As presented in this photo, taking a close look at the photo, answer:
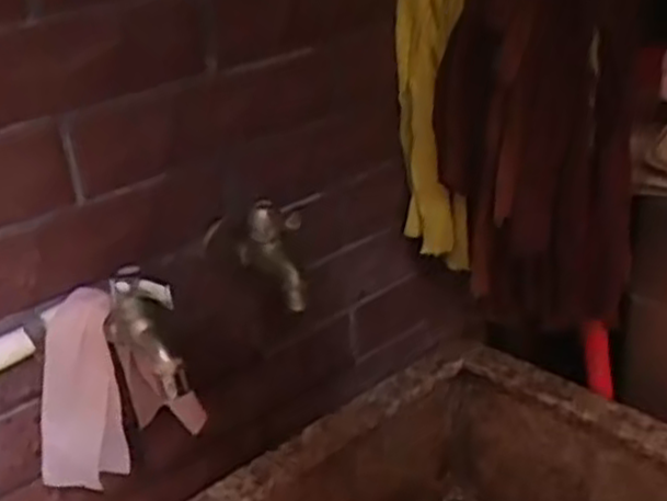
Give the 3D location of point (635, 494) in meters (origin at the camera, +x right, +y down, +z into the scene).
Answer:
(0.293, 0.237, 0.808)

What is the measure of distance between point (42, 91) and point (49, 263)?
11.7 centimetres

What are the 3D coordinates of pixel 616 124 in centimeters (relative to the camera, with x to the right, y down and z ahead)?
(30.1, -13.4, 88.3)

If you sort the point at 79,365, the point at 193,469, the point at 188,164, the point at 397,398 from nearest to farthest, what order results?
the point at 79,365
the point at 188,164
the point at 193,469
the point at 397,398

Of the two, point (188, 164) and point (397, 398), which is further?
point (397, 398)

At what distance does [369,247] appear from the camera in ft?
2.647

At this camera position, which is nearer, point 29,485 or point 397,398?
point 29,485

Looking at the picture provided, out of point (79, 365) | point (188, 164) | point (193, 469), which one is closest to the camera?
point (79, 365)

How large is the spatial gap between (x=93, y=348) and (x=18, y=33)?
0.207 metres

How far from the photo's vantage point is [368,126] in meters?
0.730

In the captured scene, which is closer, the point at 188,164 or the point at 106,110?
the point at 106,110

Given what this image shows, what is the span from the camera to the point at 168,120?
60.5cm

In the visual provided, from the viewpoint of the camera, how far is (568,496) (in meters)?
0.887

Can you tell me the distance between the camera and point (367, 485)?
91.5 cm

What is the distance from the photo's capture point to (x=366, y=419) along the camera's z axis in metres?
0.820

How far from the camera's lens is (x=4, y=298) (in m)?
0.566

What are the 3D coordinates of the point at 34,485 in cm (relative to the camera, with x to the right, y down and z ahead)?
(-22.1, 17.3, 61.7)

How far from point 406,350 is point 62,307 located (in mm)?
441

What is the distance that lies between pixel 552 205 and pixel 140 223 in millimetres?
339

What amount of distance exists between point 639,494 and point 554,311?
204 millimetres

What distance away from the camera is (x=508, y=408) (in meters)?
0.898

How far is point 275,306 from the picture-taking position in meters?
0.713

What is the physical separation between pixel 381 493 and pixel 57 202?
20.95 inches
